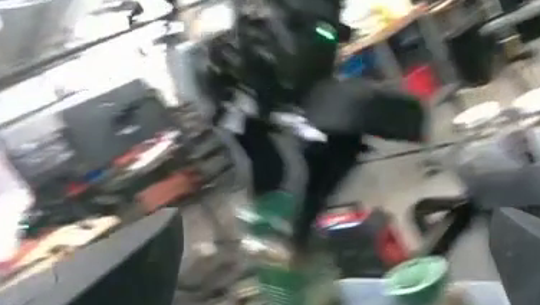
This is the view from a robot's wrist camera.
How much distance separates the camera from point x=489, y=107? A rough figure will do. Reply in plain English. In this image, the depth of point x=489, y=107 is roughly 60 cm.
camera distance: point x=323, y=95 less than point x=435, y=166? yes
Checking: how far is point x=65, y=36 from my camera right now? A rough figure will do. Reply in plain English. In camera coordinates, point x=65, y=36 has a depth of 438 cm.
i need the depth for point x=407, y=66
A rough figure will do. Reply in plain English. The camera is separated from point x=407, y=66 by 354 cm.
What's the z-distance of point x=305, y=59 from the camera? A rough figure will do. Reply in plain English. Relative to the camera, point x=305, y=59 sits at a depth of 28 cm.
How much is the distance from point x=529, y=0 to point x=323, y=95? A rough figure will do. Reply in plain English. As the crow flies, point x=529, y=0 to point x=323, y=95 is 91 cm.
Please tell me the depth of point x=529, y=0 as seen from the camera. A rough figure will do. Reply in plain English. Point x=529, y=0 sits 94 cm from the camera.
